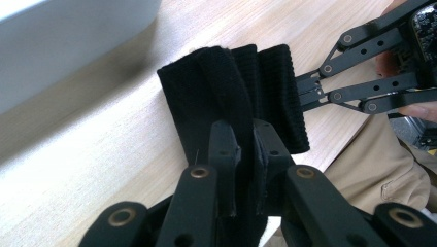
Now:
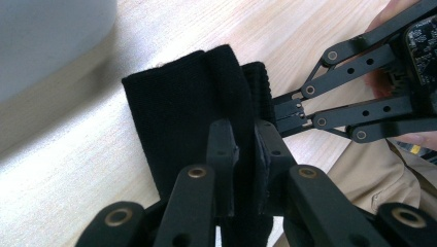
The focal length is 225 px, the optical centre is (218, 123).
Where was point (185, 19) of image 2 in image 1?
[213, 11]
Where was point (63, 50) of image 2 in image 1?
[121, 31]
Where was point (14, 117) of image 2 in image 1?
[76, 88]
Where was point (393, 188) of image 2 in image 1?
[402, 180]
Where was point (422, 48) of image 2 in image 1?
[425, 30]
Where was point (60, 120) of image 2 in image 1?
[111, 93]
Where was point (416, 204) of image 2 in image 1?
[426, 196]
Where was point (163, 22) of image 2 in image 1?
[195, 14]
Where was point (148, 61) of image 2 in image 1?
[183, 46]
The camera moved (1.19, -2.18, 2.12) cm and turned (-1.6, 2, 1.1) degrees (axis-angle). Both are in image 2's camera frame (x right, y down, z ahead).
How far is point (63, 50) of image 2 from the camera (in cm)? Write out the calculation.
Same point in image 1: (121, 31)
Lens distortion: small
Without the rotation = (121, 31) rotated by (1.6, -2, -1.1) degrees = (108, 24)
Shift in x = 108 − 63 = 45 px
Pixels from centre = 108 − 218 = -110 px
Depth = (focal length × move right − pixels from centre × move ahead) ÷ shift = (225 × 1.19 − (-110) × 2.12) ÷ 45 = (267.75 − (-233.2)) ÷ 45 = 500.95 ÷ 45 = 11.1 cm
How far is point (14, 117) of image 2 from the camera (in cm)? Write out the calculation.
Same point in image 1: (76, 88)
Lens distortion: small
Without the rotation = (76, 88) rotated by (1.6, -2, -1.1) degrees = (63, 84)
Shift in x = 63 − 14 = 49 px
Pixels from centre = 63 − 218 = -155 px
Depth = (focal length × move right − pixels from centre × move ahead) ÷ shift = (225 × 1.19 − (-155) × 2.12) ÷ 49 = (267.75 − (-328.6)) ÷ 49 = 596.35 ÷ 49 = 12.2 cm
